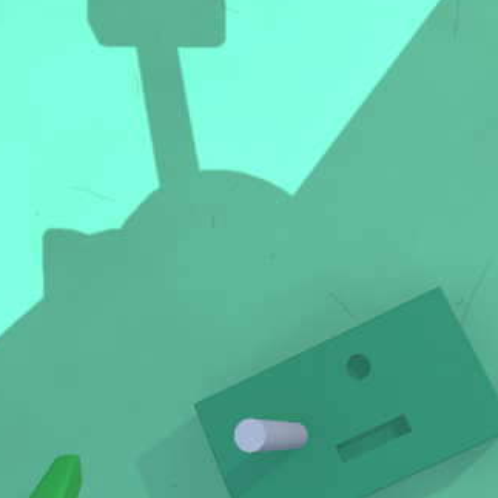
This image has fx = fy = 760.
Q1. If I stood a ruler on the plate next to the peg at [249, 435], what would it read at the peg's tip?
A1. 0.06 m

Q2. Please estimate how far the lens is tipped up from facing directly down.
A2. 20 deg

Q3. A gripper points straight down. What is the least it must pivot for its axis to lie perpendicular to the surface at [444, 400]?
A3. 0 deg

